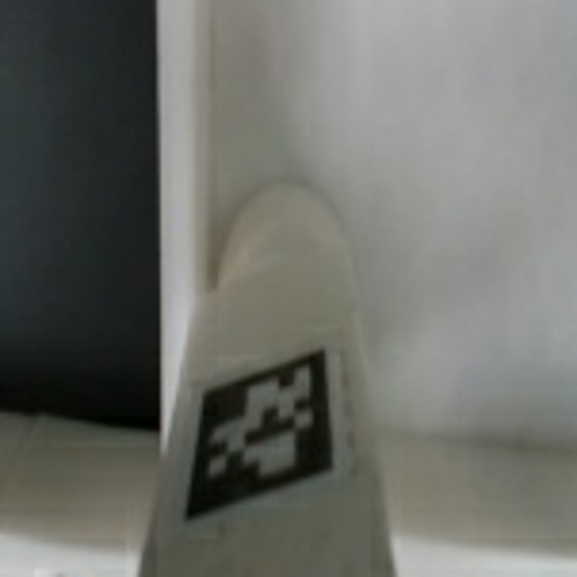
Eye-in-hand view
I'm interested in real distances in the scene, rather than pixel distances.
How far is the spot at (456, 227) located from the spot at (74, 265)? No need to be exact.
9cm
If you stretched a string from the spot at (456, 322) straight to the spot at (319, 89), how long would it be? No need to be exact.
5cm
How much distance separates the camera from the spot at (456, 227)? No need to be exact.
14cm
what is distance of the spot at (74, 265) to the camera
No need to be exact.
15cm
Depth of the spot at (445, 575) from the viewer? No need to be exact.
13cm
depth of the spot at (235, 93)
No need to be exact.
14cm
